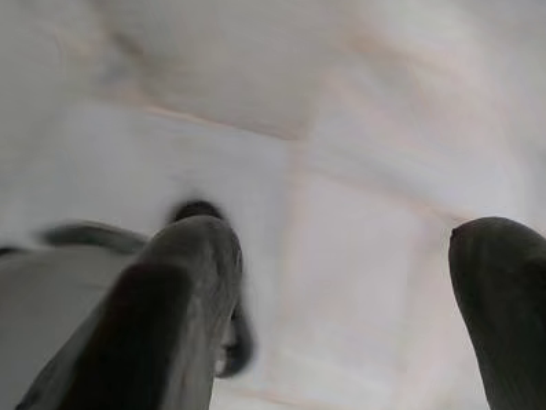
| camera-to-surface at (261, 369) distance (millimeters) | 635 |
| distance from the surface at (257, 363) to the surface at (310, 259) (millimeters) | 134 |
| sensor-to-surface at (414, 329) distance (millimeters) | 621 |
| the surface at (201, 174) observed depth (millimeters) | 616 |
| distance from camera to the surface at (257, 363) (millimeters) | 635 |
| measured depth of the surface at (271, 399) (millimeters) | 637 |
